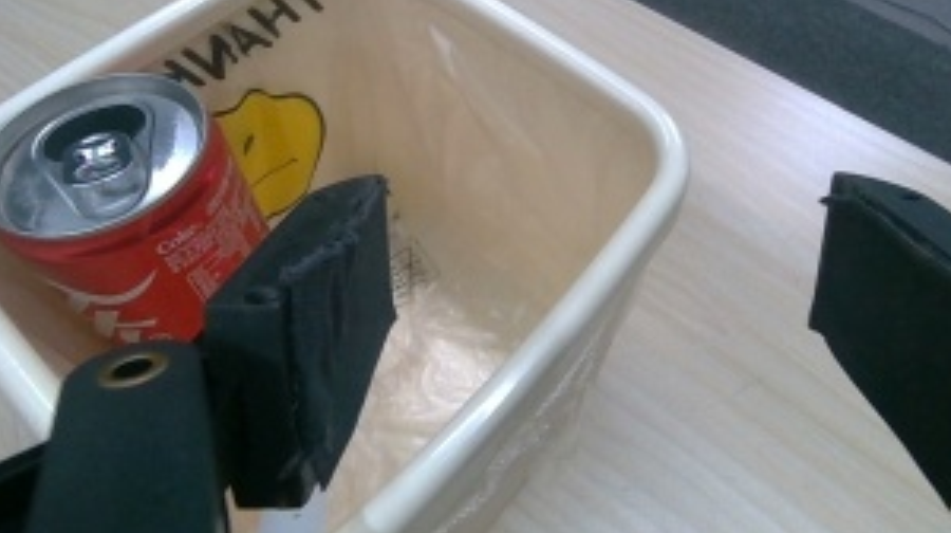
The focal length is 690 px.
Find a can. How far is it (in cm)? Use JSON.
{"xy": [115, 201], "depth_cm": 16.3}
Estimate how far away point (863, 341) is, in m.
0.087
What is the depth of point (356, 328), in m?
0.084
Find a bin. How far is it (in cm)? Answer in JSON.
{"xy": [362, 68], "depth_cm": 27.4}
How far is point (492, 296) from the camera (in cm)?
31.1
